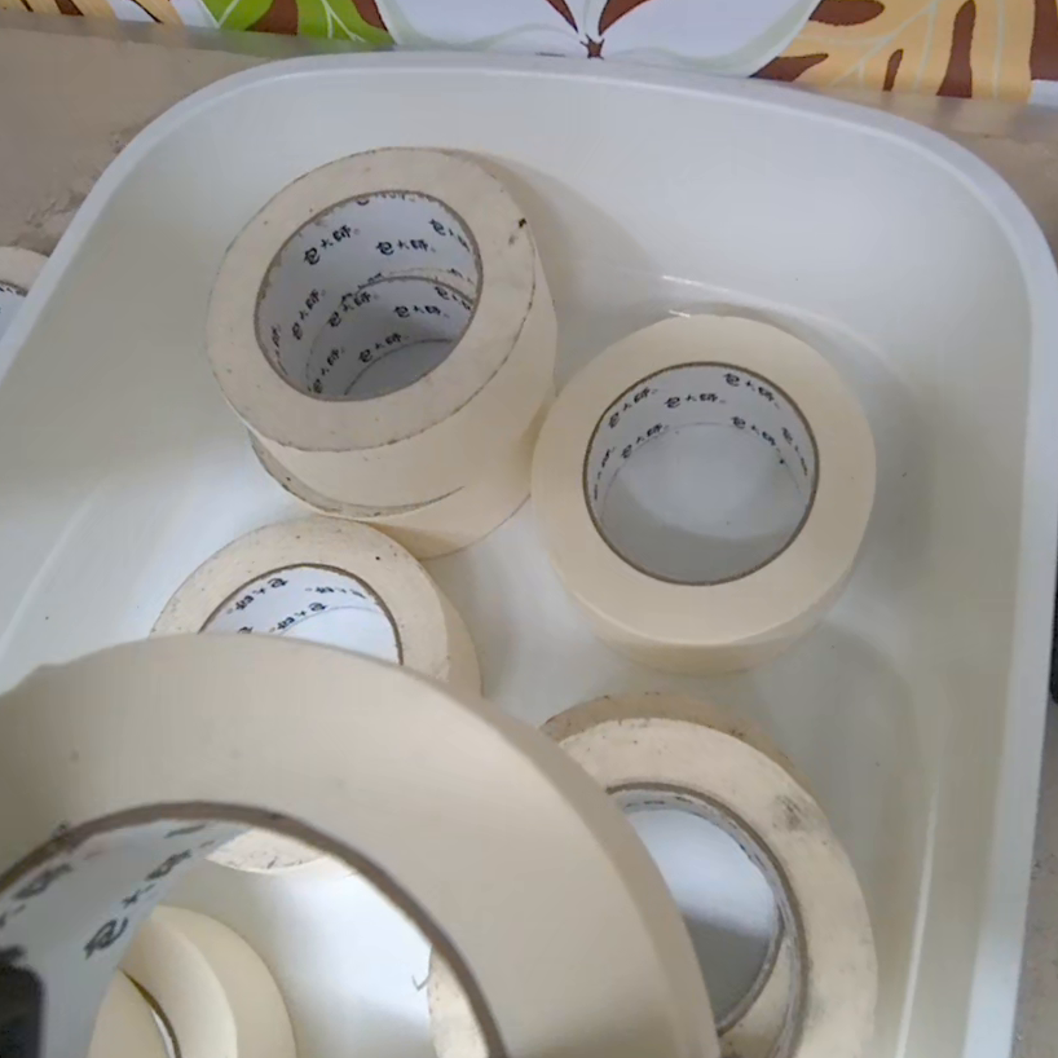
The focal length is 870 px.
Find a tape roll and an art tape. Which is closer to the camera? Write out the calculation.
Tape roll: at (705, 441), depth ≈ 34.2 cm
Art tape: at (25, 845), depth ≈ 9.9 cm
Depths: 9.9 < 34.2
Answer: art tape
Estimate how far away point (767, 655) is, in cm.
29.8
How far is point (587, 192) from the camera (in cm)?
32.8
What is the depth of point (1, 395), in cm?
28.3
